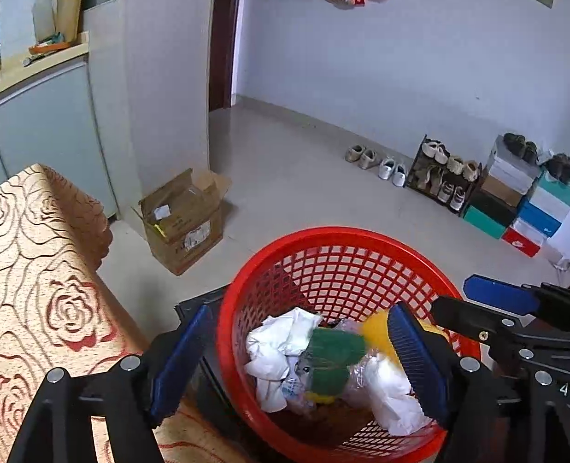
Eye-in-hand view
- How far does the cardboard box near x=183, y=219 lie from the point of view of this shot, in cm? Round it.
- Somewhere near 88 centimeters.
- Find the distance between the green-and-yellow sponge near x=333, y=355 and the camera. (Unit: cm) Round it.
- It's 21 centimeters away.
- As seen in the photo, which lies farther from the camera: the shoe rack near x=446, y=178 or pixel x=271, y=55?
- Looks like pixel x=271, y=55.
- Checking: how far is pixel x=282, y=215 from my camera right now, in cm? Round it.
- That's 126 centimeters.
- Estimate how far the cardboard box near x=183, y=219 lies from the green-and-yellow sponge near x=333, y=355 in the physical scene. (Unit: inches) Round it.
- They're about 31 inches apart.
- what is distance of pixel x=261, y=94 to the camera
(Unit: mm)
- Estimated at 2042 millimeters.
